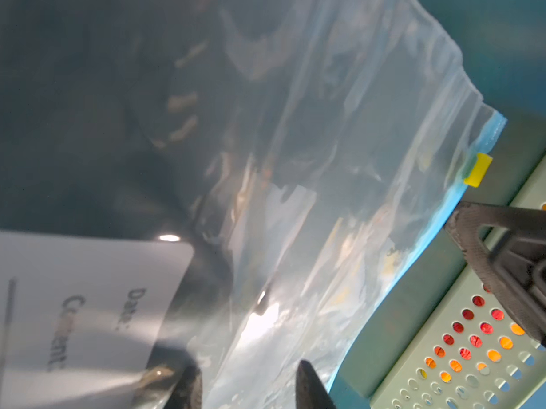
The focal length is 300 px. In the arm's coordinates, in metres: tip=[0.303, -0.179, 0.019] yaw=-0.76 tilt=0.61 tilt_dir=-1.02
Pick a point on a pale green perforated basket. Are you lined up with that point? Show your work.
Pale green perforated basket: at (427, 390)
Going straight down, the gripper lands at: (247, 367)
Error right in the picture ≈ 0.188 m
Error up in the picture ≈ -0.206 m
Picture right, in the arm's axes = (cos(yaw), sin(yaw)) = (cos(-0.76), sin(-0.76)) = (0.725, -0.689)
Picture up, in the arm's axes = (-sin(yaw), cos(yaw)) = (0.689, 0.725)
Move = error right × picture right + error up × picture up = 0.188 × (0.725, -0.689) + (-0.206) × (0.689, 0.725) = (-0.006, -0.279) m
New position = tip + move = (0.303, -0.179) + (-0.006, -0.279) = (0.297, -0.458) m
Distance to move = √((-0.006)² + (-0.279)²) = 0.279 m
Lined up (within 0.02 m)? 0.279 ≥ 0.02, so no
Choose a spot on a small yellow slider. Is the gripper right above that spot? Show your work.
Small yellow slider: at (477, 168)
Going straight down, the gripper lands at: (247, 367)
Error right in the picture ≈ 0.111 m
Error up in the picture ≈ 0.035 m
Picture right, in the arm's axes = (cos(yaw), sin(yaw)) = (cos(-0.76), sin(-0.76)) = (0.725, -0.689)
Picture up, in the arm's axes = (-sin(yaw), cos(yaw)) = (0.689, 0.725)
Move = error right × picture right + error up × picture up = 0.111 × (0.725, -0.689) + 0.035 × (0.689, 0.725) = (0.105, -0.051) m
New position = tip + move = (0.303, -0.179) + (0.105, -0.051) = (0.408, -0.230) m
Distance to move = √(0.105² + (-0.051)²) = 0.117 m
Lined up (within 0.02 m)? 0.117 ≥ 0.02, so no
